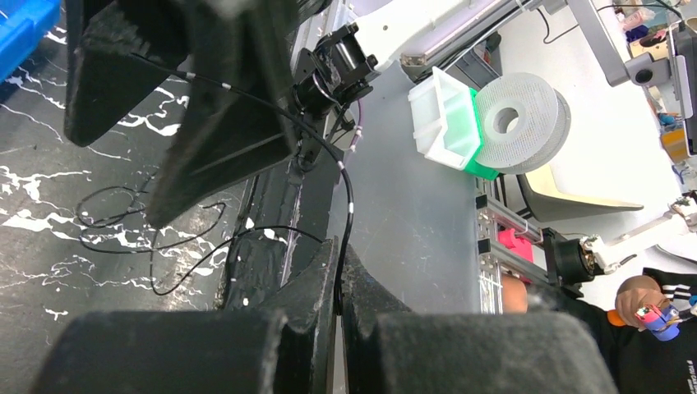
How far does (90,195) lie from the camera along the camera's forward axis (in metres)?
0.345

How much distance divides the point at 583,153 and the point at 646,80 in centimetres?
181.3

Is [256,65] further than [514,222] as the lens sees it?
No

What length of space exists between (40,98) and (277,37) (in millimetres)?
354

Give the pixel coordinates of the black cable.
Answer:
(348,198)

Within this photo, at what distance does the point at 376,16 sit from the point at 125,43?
13.07 inches

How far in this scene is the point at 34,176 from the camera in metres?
0.323

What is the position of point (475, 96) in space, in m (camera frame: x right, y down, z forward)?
(0.296, -0.231, 0.785)

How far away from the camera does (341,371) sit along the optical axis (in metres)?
0.053

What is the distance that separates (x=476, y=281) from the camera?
0.717m

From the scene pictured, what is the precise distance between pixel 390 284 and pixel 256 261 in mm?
231

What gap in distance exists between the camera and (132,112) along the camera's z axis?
395 mm

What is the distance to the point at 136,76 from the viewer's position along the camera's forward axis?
189 millimetres

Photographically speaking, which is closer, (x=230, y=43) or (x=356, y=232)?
(x=230, y=43)

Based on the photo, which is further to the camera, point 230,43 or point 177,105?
point 177,105

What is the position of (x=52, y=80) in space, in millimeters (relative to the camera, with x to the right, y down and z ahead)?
(-293, -121, 354)

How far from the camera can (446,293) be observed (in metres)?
0.647

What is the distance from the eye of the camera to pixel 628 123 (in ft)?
6.627
